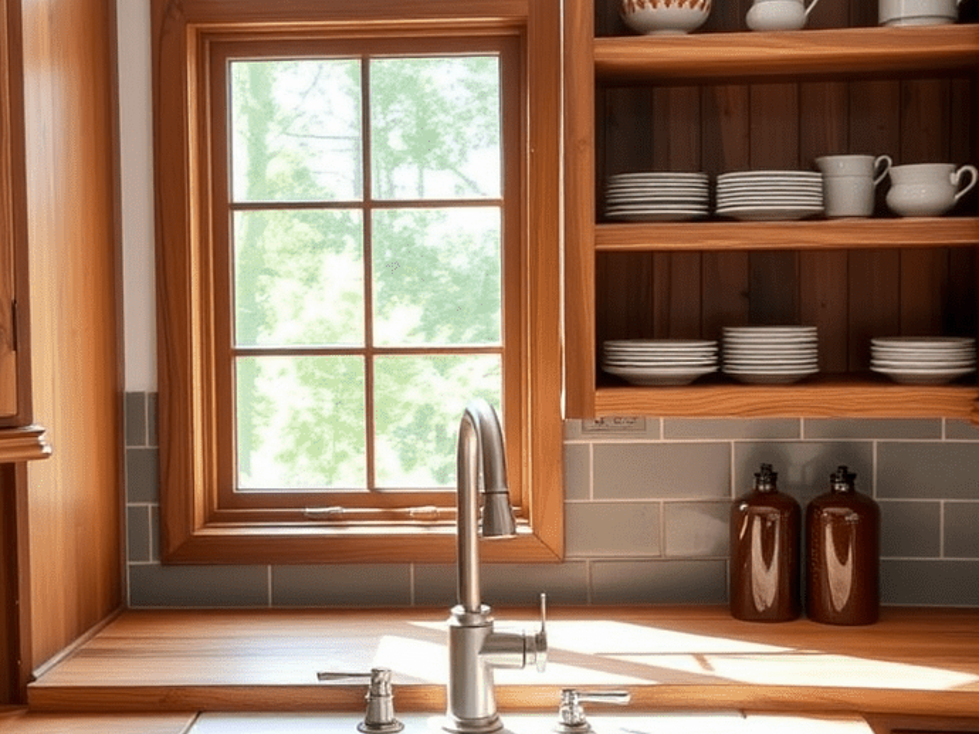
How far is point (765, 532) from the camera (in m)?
2.670
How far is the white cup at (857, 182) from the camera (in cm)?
260.5
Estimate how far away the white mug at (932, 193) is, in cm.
257.2
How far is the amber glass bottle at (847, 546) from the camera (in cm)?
262.3
